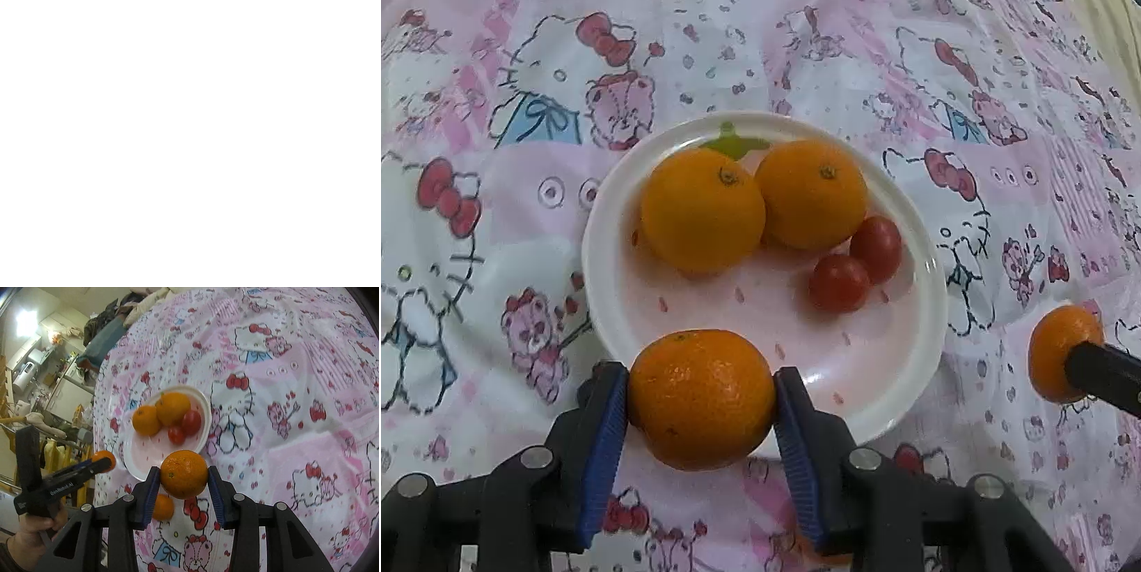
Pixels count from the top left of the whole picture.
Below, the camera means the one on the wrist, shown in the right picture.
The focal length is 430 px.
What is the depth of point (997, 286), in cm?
24.7
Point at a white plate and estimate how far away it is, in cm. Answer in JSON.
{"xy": [599, 268], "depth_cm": 19.4}
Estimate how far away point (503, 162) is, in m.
0.215
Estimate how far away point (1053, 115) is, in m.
0.303
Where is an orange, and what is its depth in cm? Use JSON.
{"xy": [701, 414], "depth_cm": 9.9}
